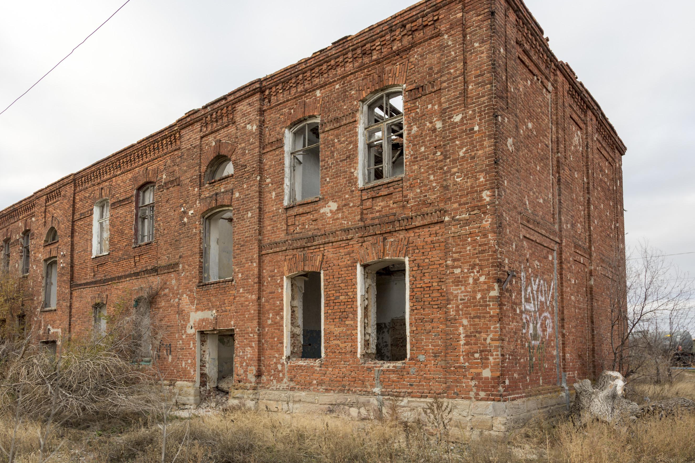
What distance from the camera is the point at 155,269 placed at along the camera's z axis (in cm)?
1644

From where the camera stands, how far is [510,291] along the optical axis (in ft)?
32.7

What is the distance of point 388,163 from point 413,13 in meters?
2.77

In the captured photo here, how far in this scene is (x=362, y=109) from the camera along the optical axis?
39.0 feet

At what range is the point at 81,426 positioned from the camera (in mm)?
12096

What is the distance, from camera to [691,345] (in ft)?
103

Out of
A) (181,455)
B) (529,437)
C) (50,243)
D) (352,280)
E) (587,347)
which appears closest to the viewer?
(181,455)

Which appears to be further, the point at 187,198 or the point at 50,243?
the point at 50,243

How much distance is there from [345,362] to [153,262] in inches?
301

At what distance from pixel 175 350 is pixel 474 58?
10129 mm

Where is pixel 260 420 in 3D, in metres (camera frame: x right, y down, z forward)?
(-1.57, 3.40, 10.92)

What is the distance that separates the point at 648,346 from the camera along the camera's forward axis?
17.4 metres

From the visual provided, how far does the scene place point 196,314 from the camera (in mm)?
14810

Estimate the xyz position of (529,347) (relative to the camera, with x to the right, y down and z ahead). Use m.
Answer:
(3.15, 2.01, 10.62)

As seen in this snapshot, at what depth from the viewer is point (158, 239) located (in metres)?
16.6

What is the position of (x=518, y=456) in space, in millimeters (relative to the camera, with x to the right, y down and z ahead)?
(2250, 2966, 8123)

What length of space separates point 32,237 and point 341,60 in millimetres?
16486

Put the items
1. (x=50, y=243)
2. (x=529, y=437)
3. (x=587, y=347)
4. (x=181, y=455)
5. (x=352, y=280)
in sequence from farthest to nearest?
(x=50, y=243), (x=587, y=347), (x=352, y=280), (x=529, y=437), (x=181, y=455)

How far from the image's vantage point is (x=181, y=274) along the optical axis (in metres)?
15.5

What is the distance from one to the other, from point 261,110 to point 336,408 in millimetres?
6851

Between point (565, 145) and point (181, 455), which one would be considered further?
point (565, 145)

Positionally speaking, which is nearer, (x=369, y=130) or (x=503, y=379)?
(x=503, y=379)

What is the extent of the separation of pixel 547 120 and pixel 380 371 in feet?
20.4
